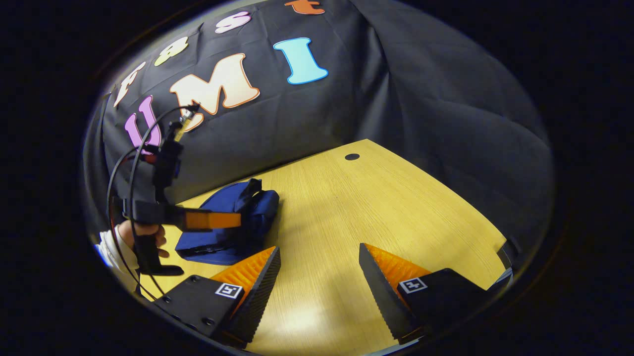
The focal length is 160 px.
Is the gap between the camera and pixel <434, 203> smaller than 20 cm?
No.
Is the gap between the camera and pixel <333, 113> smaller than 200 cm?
Yes.
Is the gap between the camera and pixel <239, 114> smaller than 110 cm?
Yes.
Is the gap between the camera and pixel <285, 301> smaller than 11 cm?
No.
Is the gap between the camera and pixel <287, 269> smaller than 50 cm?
Yes.
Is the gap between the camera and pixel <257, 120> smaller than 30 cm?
No.
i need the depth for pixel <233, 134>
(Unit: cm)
55 cm.
